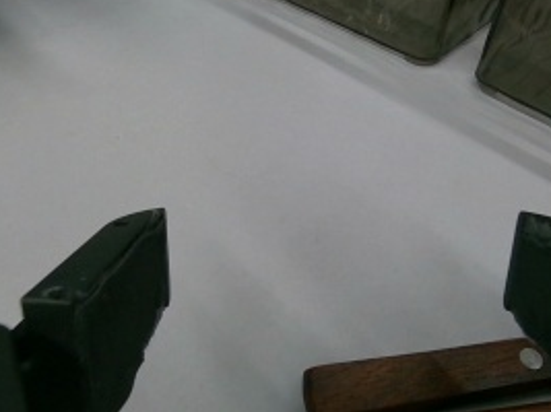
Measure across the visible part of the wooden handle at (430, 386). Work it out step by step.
Real size ≈ 1.4 cm
Opposite edges: (425, 354), (434, 408)
Apparent size = √((434 - 425)² + (408 - 354)²) = 55 px
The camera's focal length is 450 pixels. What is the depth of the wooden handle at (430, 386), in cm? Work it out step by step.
Depth = focal length × real size / apparent size = 450 × 1.4 / 55 = 11.5 cm
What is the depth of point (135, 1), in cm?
28.3
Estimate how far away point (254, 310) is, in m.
0.143
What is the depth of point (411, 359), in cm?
12.2
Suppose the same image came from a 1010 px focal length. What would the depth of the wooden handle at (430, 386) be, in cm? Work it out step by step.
Depth = focal length × real size / apparent size = 1010 × 1.4 / 55 = 25.7 cm
